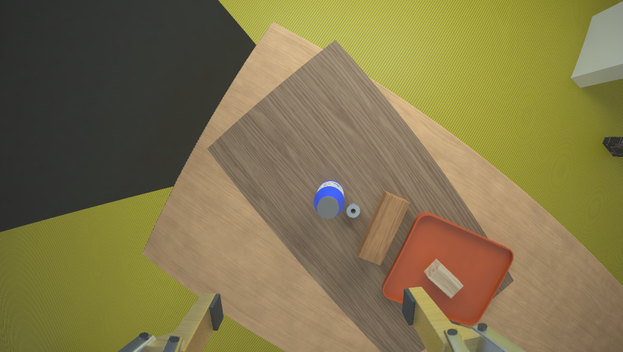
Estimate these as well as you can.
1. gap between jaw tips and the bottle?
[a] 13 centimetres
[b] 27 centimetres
b
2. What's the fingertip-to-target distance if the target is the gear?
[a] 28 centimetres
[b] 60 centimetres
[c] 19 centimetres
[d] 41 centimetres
d
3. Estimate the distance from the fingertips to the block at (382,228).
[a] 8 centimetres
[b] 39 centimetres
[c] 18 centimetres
b
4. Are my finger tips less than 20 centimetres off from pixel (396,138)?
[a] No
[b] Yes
a
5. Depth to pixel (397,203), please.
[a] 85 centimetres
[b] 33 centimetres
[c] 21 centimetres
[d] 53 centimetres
d
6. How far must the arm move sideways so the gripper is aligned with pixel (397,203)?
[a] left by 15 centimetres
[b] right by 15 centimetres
b
